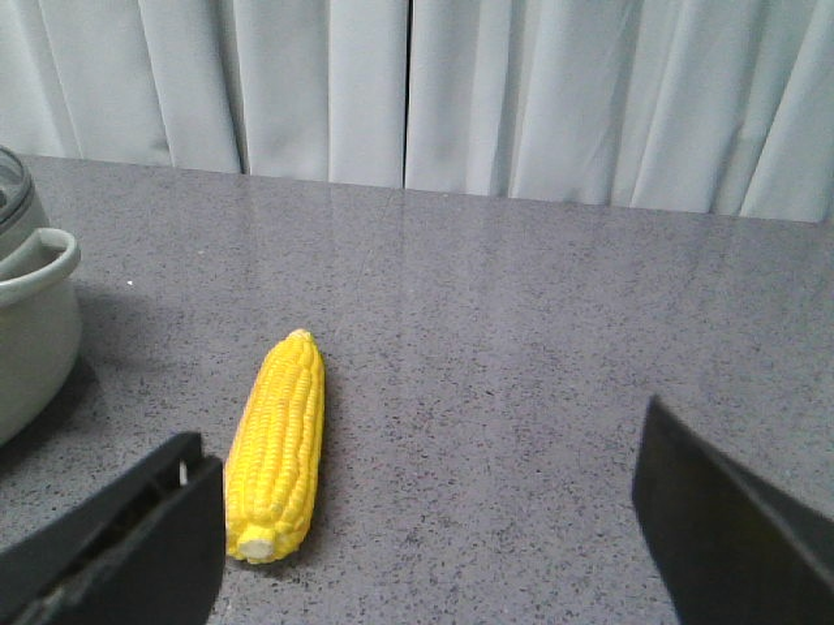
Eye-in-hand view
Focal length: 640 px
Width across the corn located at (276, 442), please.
4.8 centimeters
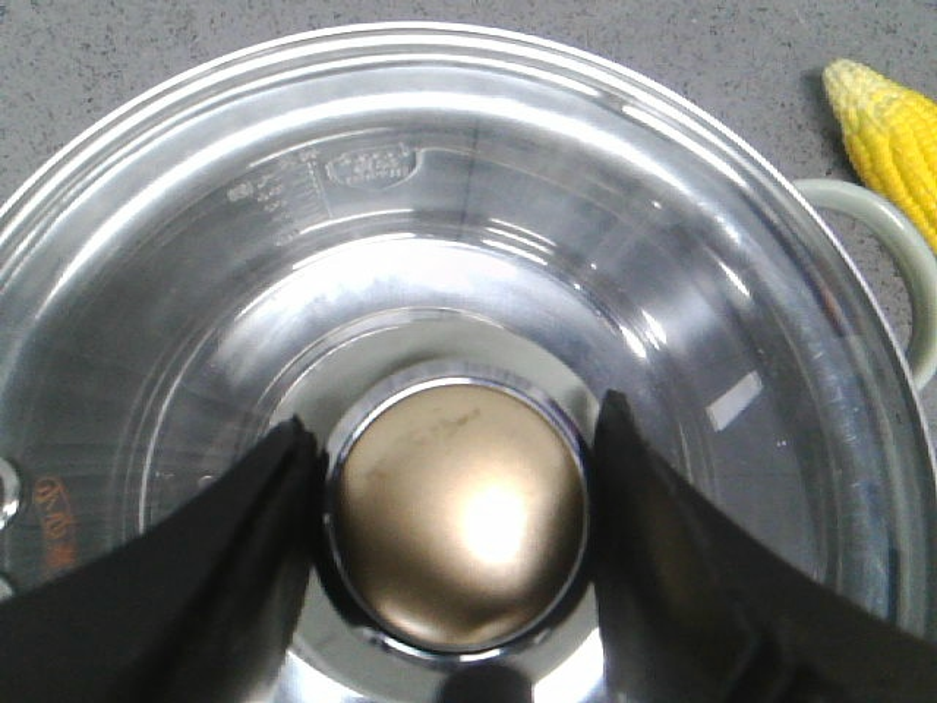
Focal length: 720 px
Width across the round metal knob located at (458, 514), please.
4.0 centimeters
